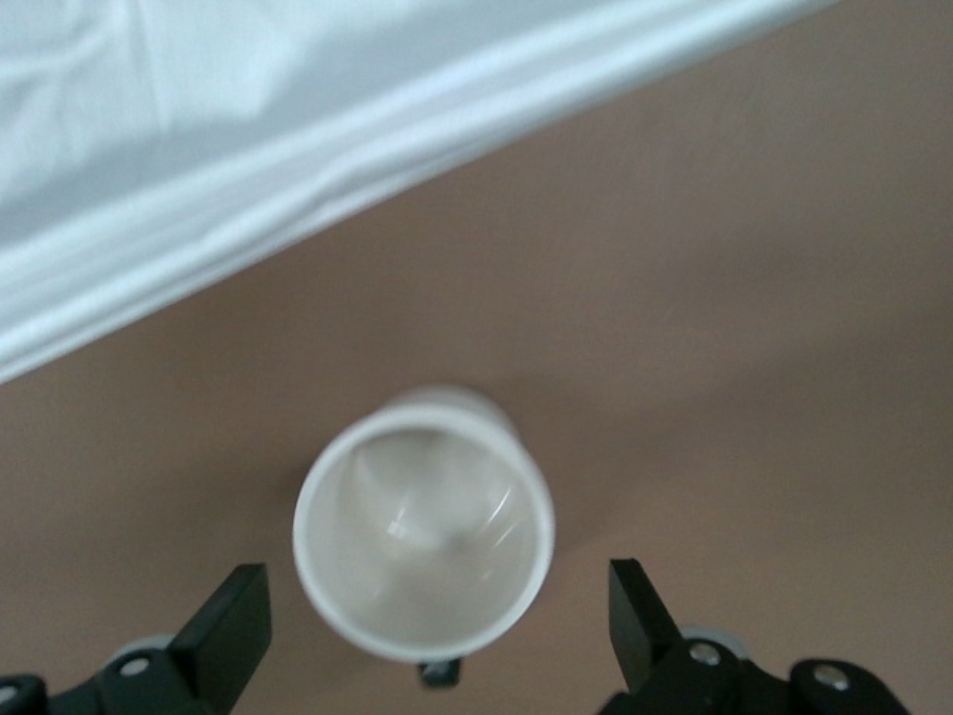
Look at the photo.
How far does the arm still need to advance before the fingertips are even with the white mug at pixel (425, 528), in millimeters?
~121 mm
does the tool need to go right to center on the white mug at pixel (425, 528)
No
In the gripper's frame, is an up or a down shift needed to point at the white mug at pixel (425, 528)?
Down
